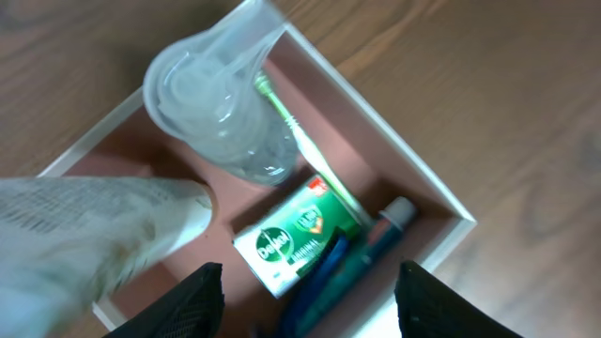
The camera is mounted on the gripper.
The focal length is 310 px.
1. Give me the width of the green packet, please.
0.051 m wide.
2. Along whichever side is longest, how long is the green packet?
0.088 m, roughly.
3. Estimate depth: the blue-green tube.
About 0.235 m from the camera.
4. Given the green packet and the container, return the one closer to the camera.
The container sits closer.
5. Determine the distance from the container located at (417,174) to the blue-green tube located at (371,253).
It's about 0.078 m.
